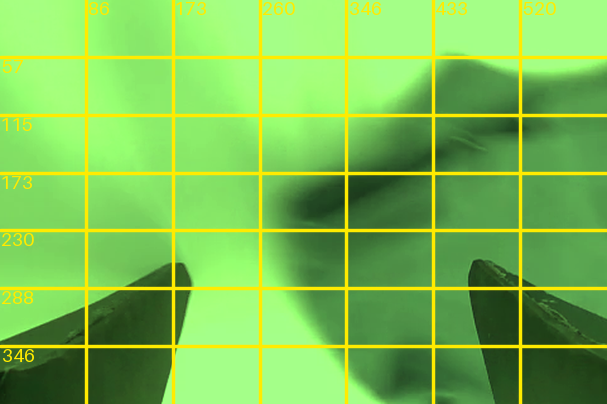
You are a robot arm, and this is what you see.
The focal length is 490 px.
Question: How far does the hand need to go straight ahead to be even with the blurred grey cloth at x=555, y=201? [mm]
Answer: about 51 mm

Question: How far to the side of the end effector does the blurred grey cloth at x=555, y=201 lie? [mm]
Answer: 95 mm right

